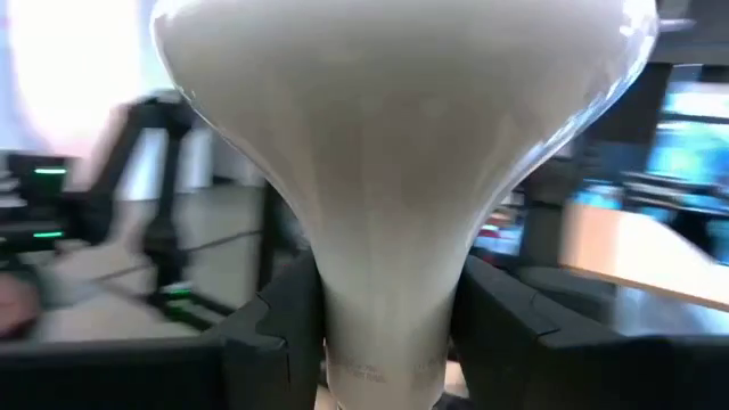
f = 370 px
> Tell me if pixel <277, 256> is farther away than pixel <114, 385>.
Yes
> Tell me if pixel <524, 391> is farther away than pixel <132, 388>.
Yes
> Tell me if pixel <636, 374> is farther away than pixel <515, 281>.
No
